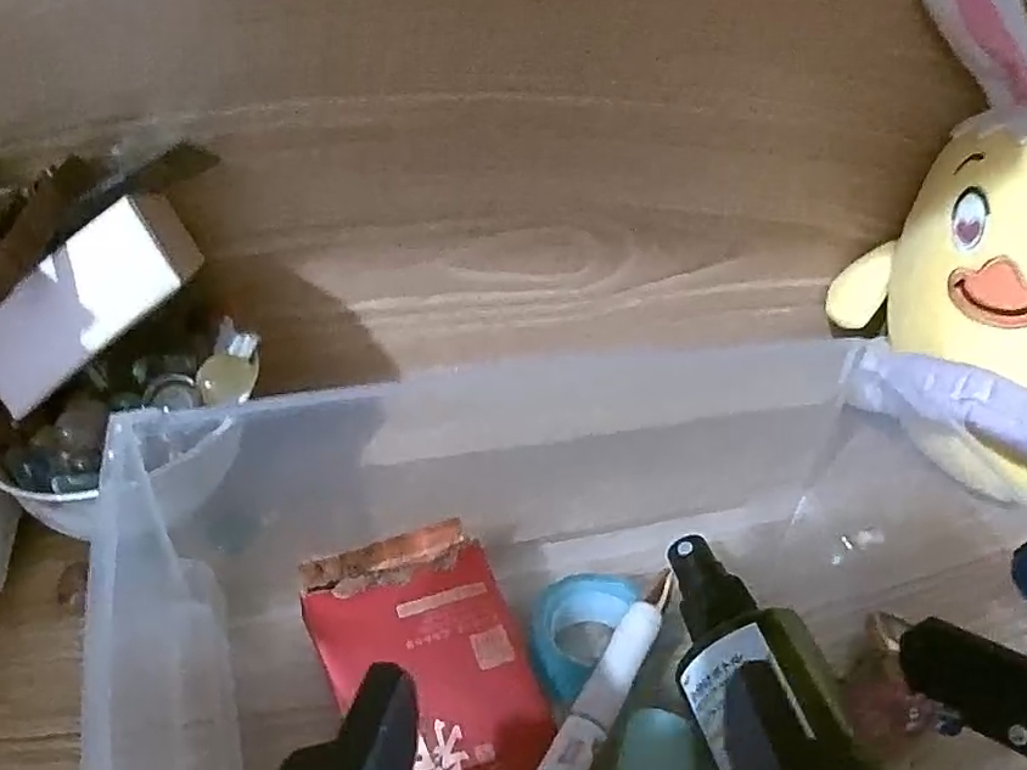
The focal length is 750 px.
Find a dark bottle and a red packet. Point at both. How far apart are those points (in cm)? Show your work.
Dark bottle: at (731, 630), depth ≈ 19.6 cm
Red packet: at (421, 603), depth ≈ 20.1 cm
Gap across the image ≈ 8.5 cm
Depth gap = 20.1 - 19.6 = 0.5 cm
Distance = √(gap across the image² + depth gap²) = √(8.5² + 0.5²) = 8.5 cm
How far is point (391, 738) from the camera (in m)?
0.10
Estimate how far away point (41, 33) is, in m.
0.17
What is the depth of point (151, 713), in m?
0.14
